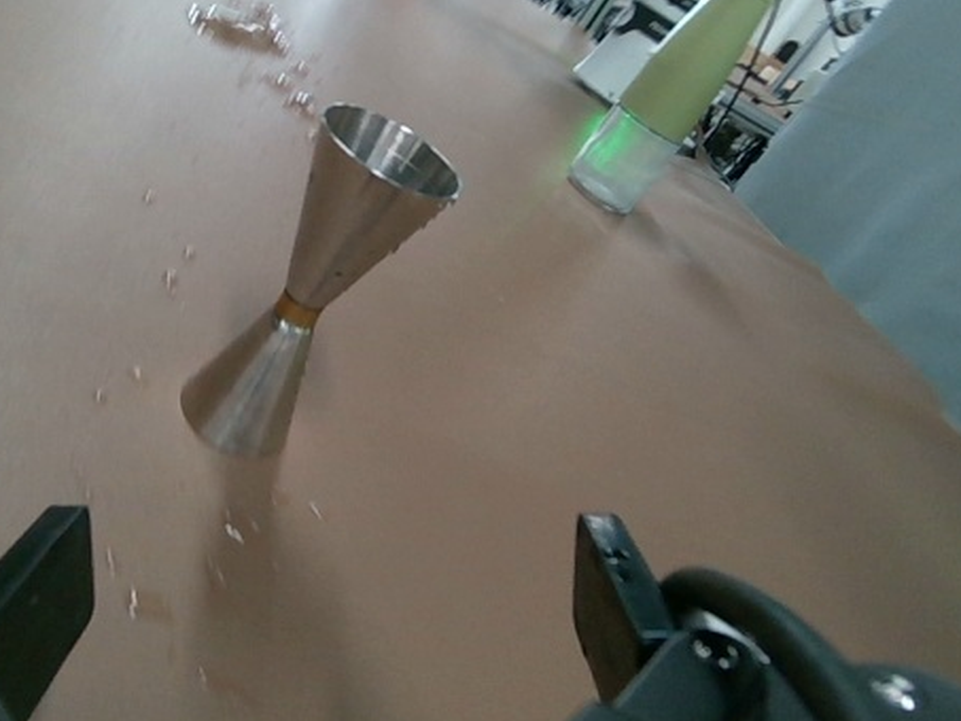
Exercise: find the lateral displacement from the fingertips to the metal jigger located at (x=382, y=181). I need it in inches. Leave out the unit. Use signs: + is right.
0.4
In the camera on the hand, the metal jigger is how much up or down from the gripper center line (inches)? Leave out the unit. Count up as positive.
2.9
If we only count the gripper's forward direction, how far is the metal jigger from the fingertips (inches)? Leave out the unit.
3.0
